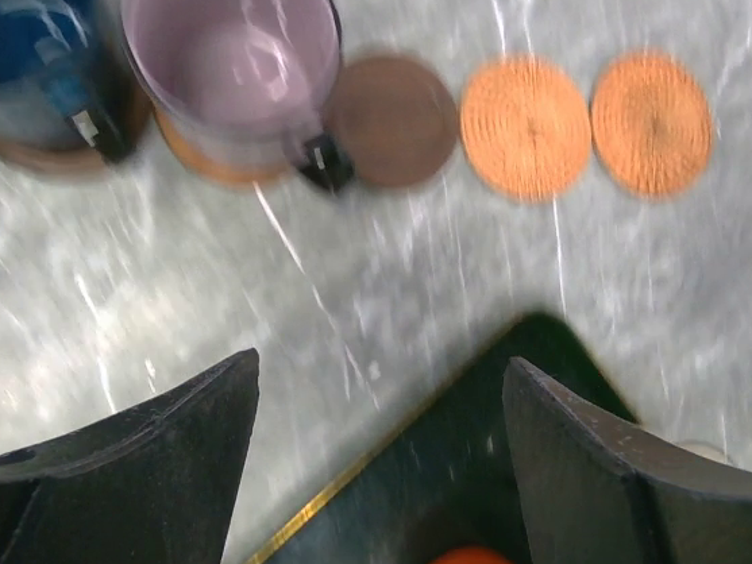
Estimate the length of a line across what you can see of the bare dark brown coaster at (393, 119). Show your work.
Real span ~ 8.5 cm
Edge pixels: (356, 58), (430, 176)
Span in the image = sqrt((430 - 356)**2 + (176 - 58)**2) = 139 px
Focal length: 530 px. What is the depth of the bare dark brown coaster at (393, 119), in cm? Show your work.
Distance = focal length * real span / span in the image = 530 * 8.5 / 139 = 32.4 cm
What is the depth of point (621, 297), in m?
0.379
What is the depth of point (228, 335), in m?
0.304
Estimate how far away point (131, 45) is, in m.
0.206
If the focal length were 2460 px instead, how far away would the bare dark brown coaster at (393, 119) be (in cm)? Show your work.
Distance = focal length * real span / span in the image = 2460 * 8.5 / 139 = 150.4 cm
